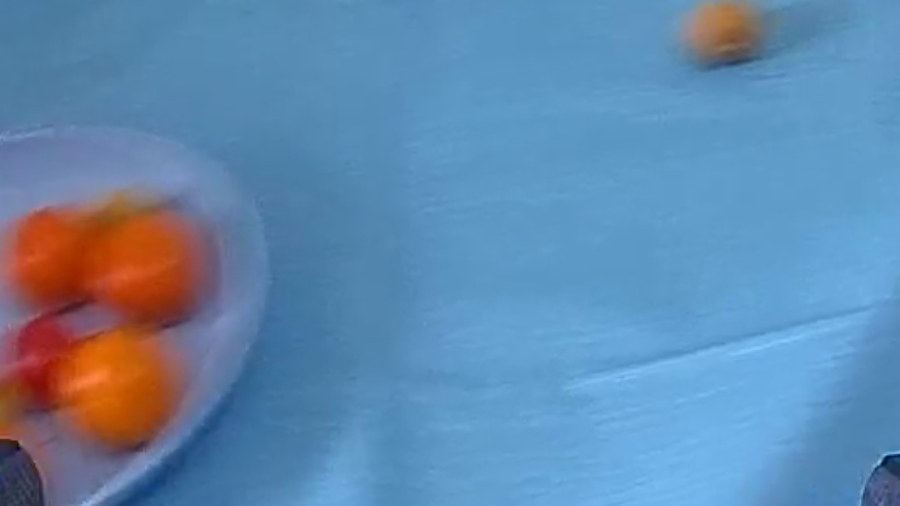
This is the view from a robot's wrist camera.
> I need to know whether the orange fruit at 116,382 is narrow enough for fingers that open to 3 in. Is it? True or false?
True
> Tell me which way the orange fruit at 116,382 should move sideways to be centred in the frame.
Right
